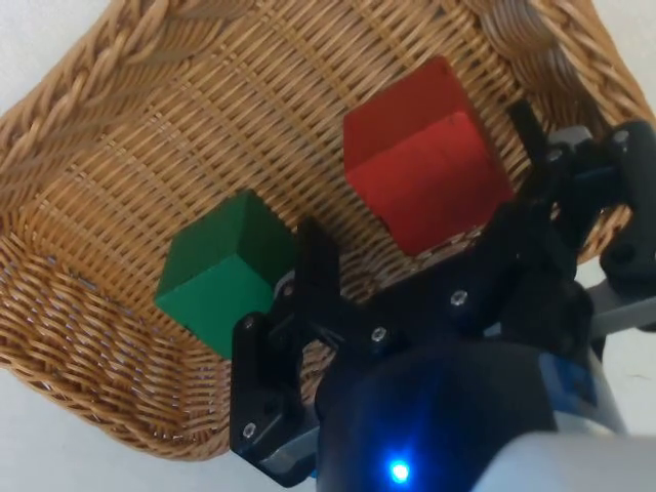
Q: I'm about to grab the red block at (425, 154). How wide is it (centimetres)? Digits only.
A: 5
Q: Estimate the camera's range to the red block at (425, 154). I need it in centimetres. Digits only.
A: 23
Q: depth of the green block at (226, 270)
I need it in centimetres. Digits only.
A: 27
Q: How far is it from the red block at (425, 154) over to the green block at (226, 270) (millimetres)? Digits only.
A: 97
